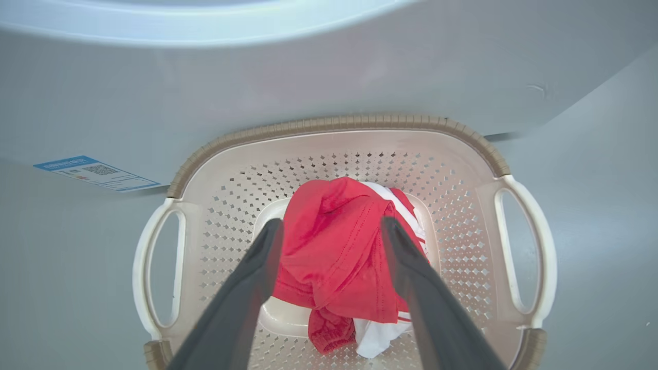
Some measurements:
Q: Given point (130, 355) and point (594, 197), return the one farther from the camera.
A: Point (594, 197)
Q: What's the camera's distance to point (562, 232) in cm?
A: About 35.6 centimetres
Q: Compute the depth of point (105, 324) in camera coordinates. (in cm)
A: About 26.2 centimetres
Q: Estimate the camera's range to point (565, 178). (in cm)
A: About 37.6 centimetres
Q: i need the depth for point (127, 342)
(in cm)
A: About 26.1 centimetres
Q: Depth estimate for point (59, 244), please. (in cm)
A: About 27.2 centimetres
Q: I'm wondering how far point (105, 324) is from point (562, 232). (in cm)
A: About 59.9 centimetres
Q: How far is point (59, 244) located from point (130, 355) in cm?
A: About 15.1 centimetres
